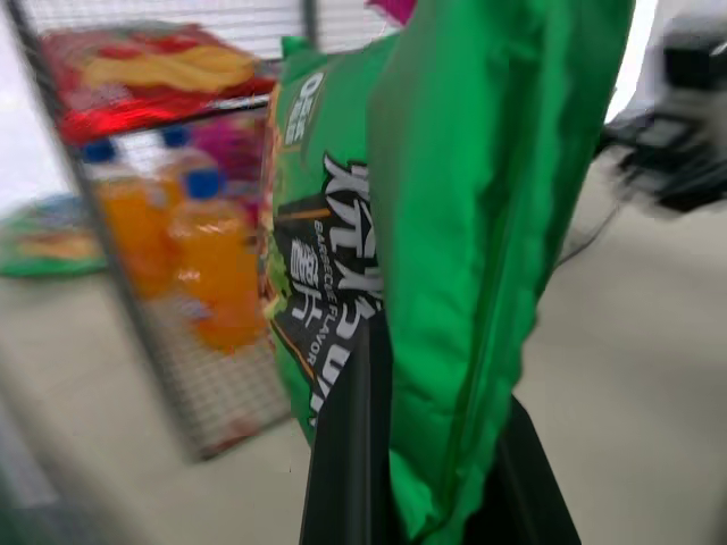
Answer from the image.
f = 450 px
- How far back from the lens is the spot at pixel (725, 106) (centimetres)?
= 27.1
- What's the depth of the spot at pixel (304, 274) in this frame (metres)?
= 0.126
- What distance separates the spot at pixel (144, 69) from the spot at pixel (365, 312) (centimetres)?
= 23.4
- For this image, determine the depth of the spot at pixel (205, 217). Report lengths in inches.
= 12.9
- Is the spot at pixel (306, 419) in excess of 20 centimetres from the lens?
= No.
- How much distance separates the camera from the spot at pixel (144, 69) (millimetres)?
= 257
